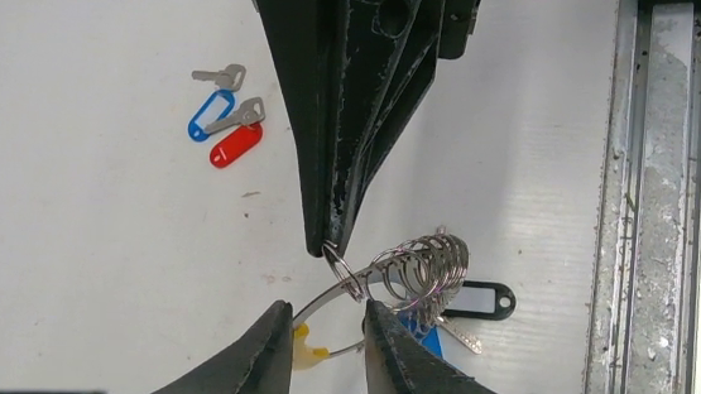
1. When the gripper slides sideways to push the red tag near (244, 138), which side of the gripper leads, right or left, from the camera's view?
Left
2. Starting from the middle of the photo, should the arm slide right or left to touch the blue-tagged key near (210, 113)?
Left
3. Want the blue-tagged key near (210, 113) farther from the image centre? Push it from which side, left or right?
Right
